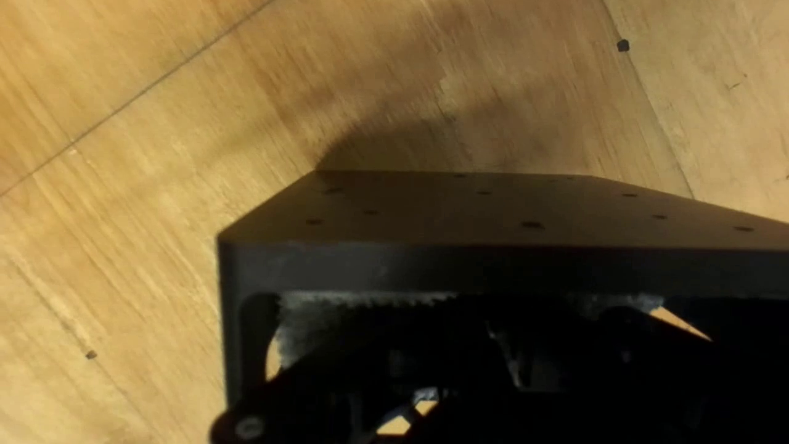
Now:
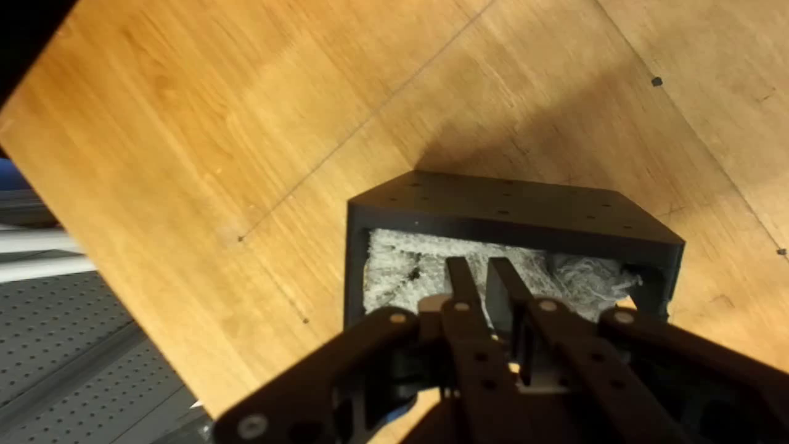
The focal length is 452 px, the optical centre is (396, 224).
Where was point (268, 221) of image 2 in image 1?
[27, 190]
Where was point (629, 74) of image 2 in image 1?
[593, 30]
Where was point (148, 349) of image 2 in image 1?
out of view
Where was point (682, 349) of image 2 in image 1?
on the gripper
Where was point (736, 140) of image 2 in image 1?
[698, 133]
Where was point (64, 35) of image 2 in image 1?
out of view
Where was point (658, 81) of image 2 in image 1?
[625, 46]
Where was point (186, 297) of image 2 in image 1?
out of view
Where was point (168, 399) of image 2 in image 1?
out of view
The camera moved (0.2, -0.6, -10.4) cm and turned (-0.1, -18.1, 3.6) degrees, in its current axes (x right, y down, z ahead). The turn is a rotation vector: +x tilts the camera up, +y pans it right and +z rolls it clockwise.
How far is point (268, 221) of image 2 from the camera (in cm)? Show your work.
Same point in image 1: (27, 190)
Lens distortion: small
Corrected for the turn = (27, 190) rotated by (0.1, 18.1, -3.6) degrees = (220, 210)
Shift in x = 220 - 268 = -48 px
Pixels from centre = 220 - 396 = -176 px
Depth = (focal length × move right - pixels from centre × move ahead) / shift = (452 × 0.2 - (-176) × (-10.4)) / (-48) = (90.4 - 1830.4) / (-48) = -1740 / (-48) = 36.2 cm
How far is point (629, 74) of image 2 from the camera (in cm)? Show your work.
Same point in image 1: (593, 30)
Lens distortion: small
Corrected for the turn = (593, 30) rotated by (0.1, 18.1, -3.6) degrees = (781, -34)
Shift in x = 781 - 629 = 152 px
Pixels from centre = 781 - 396 = 385 px
Depth = (focal length × move right - pixels from centre × move ahead) / shift = (452 × 0.2 - 385 × (-10.4)) / 152 = (90.4 - (-4004)) / 152 = 4094.4 / 152 = 26.9 cm
